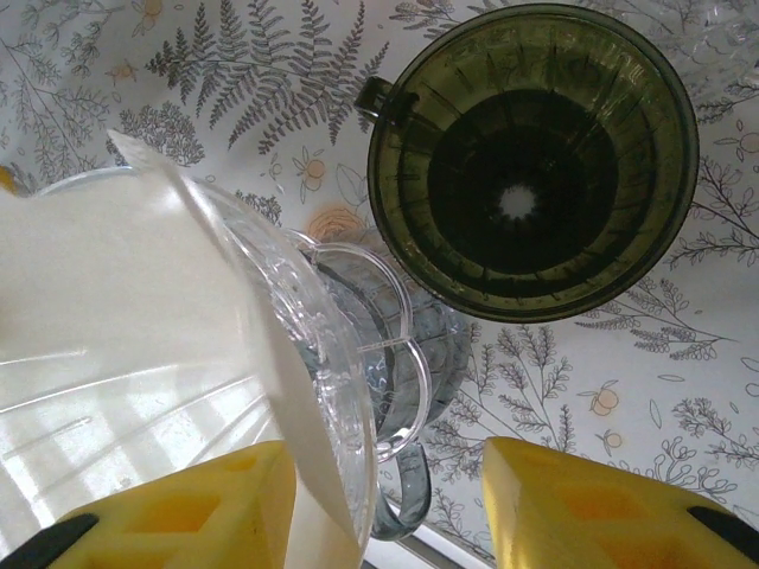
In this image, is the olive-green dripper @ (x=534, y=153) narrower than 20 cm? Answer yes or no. Yes.
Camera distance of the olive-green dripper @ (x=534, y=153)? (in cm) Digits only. 21.0
